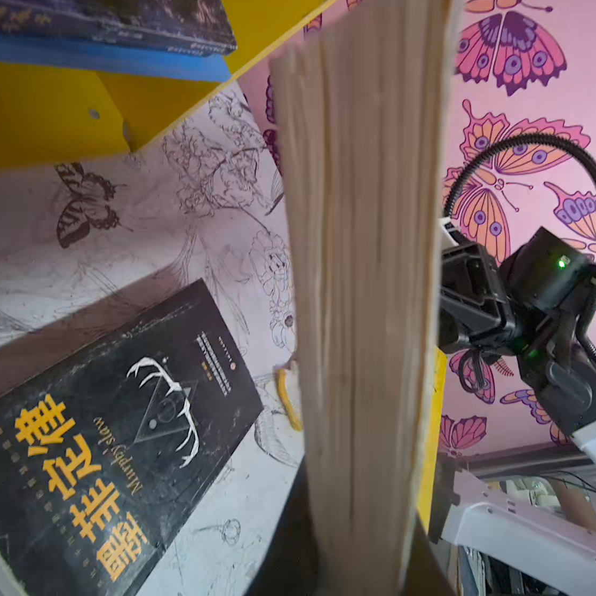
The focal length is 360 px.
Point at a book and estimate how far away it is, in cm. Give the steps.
Position in the image: (68, 479)
Endpoints: (49, 368), (160, 557)
Apparent span = sqrt((160 - 49)^2 + (557 - 368)^2) = 219 px
Physical span: about 14.4 cm
Depth = focal length * physical span / apparent span = 360 * 14.4 / 219 = 23.7 cm
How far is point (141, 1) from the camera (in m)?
0.204
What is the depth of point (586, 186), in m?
0.567
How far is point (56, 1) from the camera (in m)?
0.158
